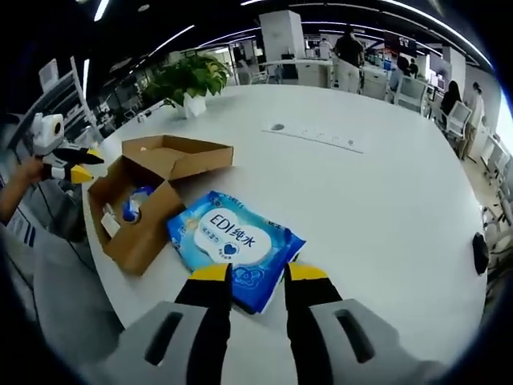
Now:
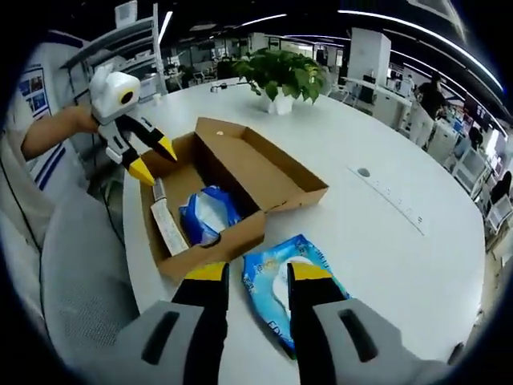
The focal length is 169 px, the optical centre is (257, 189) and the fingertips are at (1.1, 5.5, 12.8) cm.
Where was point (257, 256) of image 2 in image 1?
[177, 219]
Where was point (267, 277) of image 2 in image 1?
[190, 235]
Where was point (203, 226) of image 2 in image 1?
[134, 213]
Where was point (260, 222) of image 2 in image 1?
[170, 191]
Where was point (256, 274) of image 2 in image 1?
[182, 236]
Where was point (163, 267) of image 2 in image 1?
[108, 250]
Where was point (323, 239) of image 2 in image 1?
[243, 191]
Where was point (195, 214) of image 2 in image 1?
[129, 210]
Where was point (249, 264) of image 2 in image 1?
[173, 228]
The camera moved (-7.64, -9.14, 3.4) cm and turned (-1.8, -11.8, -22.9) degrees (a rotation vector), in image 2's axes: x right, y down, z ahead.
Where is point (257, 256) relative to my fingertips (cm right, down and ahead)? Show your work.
Match in image 1: (177, 219)
Lens distortion: small
With the camera's turn undone = (177, 219) rotated by (1.8, 11.8, 22.9) degrees = (212, 187)
Parallax in y = 187 - 256 = -69 px
Pixels from centre = 187 - 189 = -2 px
Depth = (focal length * move down - pixels from centre * move ahead) / parallax = (169 * (-9.14) - (-2) * 3.4) / (-69) = (-1544.66 - (-6.8)) / (-69) = -1537.86 / (-69) = 22.3 cm
Right of the camera ≈ 0.0 cm
Down from the camera ≈ 9.3 cm
Offset = (right, down, depth) - fingertips = (0.0, 9.3, 22.3) - (1.1, 5.5, 12.8) = (-1.1, 3.8, 9.5) cm
Would closing now pinch that exact spot? no
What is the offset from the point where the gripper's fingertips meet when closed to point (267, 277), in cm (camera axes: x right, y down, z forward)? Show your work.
Match in image 1: (190, 235)
Lens distortion: too large to triangulate
Depth ≈ 19.9 cm
Right of the camera ≈ 1.3 cm
Down from the camera ≈ 11.5 cm
Offset = (right, down, depth) - fingertips = (1.3, 11.5, 19.9) - (1.1, 5.5, 12.8) = (0.2, 6.0, 7.1) cm
Would closing now pinch that exact spot? no
